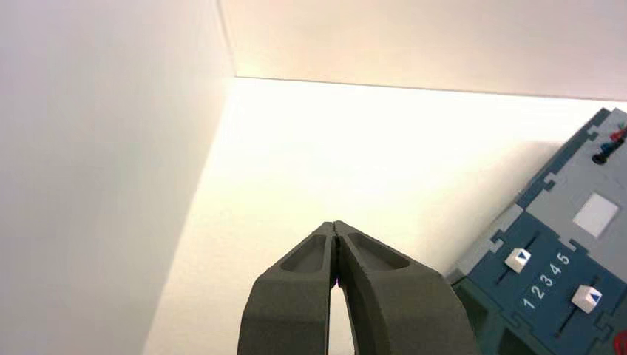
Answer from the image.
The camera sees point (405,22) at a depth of 43.6cm.
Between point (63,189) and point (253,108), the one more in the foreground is point (63,189).
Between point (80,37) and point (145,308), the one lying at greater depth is point (145,308).
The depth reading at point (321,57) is 50.0cm.
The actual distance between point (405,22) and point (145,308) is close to 47.5cm.
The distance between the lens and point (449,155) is 45.4cm.
